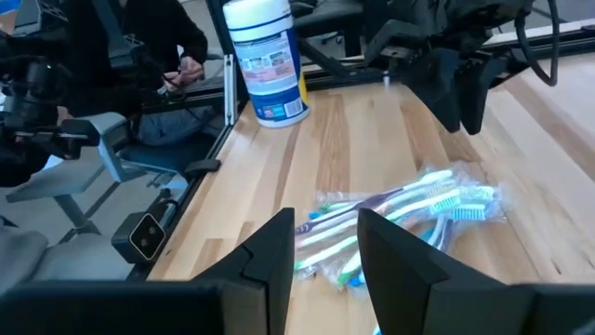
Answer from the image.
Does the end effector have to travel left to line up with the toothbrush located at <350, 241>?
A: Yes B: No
B
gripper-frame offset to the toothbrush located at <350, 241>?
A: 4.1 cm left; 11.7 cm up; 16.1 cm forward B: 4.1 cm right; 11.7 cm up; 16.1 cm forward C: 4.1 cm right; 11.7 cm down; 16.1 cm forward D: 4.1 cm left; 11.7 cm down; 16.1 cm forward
C
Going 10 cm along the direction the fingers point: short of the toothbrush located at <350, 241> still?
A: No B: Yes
B
